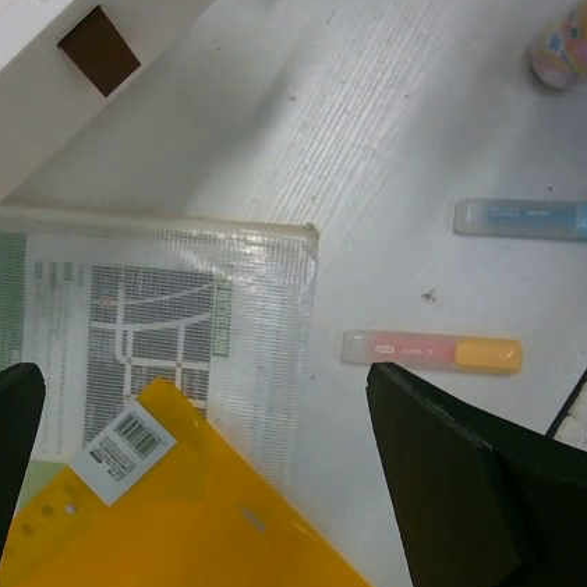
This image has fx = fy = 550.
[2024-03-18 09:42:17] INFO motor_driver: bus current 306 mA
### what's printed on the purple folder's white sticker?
a barcode, but the folder is yellow-orange

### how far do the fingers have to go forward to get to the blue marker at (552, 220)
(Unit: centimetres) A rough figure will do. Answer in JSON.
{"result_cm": 19}

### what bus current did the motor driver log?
306 mA

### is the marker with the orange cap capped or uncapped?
it's capped

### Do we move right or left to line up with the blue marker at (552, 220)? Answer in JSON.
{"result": "right"}

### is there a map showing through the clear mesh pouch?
yes, there is

